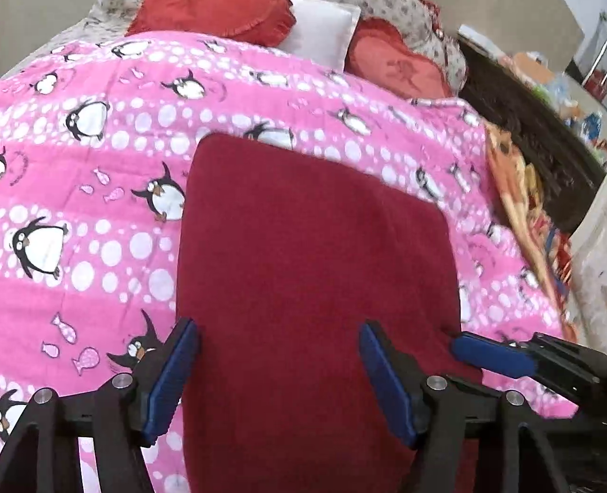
Input: Find the pink penguin bedspread. Give the pixel, then the depth in centimetres. Don't guess: give 'N/A' if it isn't shown.
Output: (45, 239), 15.9 centimeters
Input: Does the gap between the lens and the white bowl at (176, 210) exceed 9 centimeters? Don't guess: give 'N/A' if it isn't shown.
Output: N/A
Input: In three-dimensional space, how far apart are the spot at (443, 341) and the orange patterned cloth at (518, 196) in centimetres? Don't guess: give 'N/A' if it isn't shown.
Output: I get 47.9 centimeters.
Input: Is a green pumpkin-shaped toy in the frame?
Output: no
Input: Point to the dark red garment, then give the depth in centimetres. Don't guess: give 'N/A' if it isn't shown.
Output: (310, 277), 15.6 centimeters
Input: Give the depth of the white pillow at (320, 30) relative to the camera. Answer in centimetres. Don't guess: give 'N/A' if it isn't shown.
Output: Roughly 63.5 centimeters.
Input: Tell me the distance from the camera to the spot at (143, 314). Answer in centimetres.
Output: Somewhere near 16.8 centimeters.
